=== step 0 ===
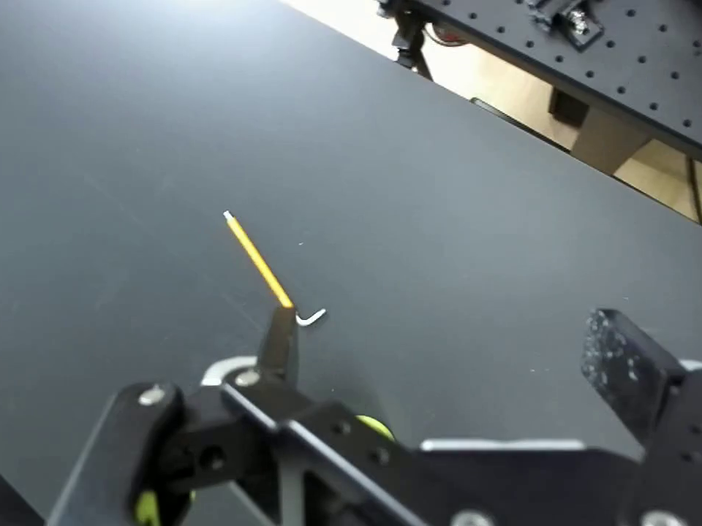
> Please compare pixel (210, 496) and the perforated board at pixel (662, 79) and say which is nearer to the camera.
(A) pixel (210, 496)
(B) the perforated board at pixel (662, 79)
B
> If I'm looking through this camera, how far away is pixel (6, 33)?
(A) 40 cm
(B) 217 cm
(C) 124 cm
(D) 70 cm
D
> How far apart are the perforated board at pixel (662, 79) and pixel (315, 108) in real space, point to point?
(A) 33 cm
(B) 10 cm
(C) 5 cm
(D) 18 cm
A
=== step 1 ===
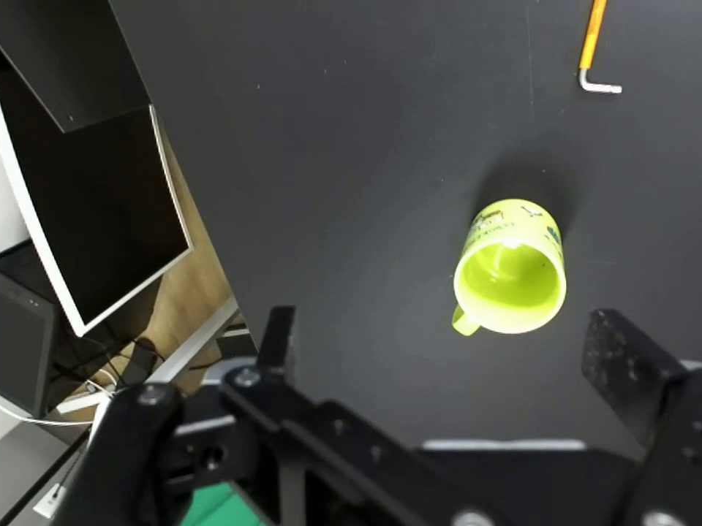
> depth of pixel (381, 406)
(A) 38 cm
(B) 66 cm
B
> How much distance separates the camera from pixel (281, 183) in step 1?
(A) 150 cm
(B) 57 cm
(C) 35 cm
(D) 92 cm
B
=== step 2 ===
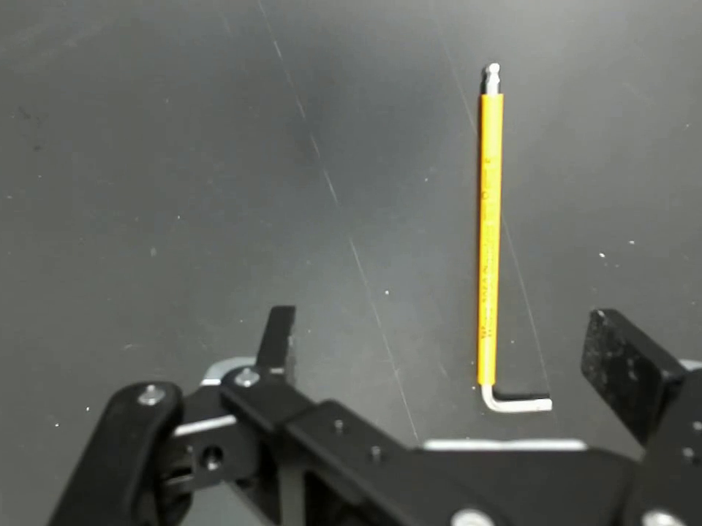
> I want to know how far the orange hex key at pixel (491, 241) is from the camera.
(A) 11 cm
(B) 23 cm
B
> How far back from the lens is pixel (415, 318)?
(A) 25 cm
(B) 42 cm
A
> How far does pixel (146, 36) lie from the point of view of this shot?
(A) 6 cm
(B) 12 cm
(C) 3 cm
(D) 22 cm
D
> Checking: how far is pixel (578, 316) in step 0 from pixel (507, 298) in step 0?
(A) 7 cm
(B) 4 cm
A
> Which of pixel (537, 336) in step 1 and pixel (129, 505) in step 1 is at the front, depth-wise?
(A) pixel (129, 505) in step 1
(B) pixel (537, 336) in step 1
A
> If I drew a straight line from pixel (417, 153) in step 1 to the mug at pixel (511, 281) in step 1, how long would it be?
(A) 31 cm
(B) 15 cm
B
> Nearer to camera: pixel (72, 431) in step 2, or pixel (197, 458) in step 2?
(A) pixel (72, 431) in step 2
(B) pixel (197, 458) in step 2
B
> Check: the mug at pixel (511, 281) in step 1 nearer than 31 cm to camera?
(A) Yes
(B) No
B
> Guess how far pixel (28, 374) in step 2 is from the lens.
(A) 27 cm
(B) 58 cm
A
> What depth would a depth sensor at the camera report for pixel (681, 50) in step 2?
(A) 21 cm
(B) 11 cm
A
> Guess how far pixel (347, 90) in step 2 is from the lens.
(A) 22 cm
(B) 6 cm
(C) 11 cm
A
